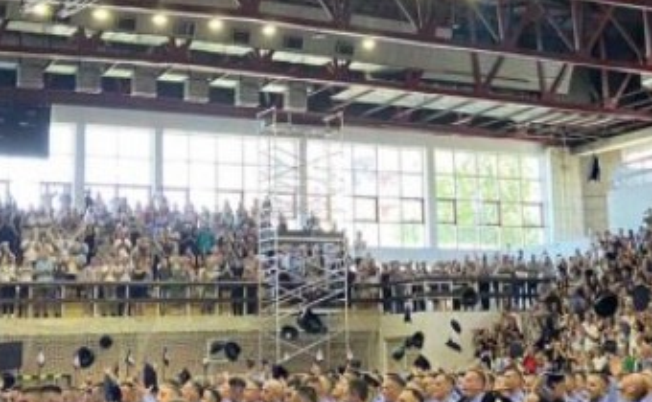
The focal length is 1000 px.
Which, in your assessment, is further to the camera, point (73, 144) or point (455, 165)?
point (455, 165)

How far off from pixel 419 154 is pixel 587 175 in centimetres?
636

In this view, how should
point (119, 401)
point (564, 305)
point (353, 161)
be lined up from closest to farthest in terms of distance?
point (119, 401)
point (564, 305)
point (353, 161)

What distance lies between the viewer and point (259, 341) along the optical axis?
23278 millimetres

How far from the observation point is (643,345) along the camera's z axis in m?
20.6

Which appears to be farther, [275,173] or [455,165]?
[455,165]

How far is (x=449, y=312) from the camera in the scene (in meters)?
26.4

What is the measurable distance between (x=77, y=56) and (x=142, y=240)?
4766mm

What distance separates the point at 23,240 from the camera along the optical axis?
23.5 metres

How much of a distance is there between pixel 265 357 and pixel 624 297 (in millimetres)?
8923

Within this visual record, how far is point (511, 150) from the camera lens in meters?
34.9

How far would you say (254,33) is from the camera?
23.1m

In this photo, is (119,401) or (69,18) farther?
(69,18)

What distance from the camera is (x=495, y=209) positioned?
34287 mm

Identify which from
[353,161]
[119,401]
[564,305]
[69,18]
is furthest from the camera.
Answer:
[353,161]

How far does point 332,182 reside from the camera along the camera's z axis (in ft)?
96.0

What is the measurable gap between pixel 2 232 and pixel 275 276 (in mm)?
6407

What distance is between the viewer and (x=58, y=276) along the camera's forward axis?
2242 centimetres

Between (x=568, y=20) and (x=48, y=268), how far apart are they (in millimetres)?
16163

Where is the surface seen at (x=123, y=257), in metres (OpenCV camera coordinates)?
(-4.77, 1.34, 23.66)

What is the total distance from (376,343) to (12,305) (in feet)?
28.7

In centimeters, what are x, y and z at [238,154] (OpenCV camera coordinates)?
(-269, -144, 3102)

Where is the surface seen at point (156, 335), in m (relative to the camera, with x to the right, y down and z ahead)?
(-3.75, 3.00, 22.11)
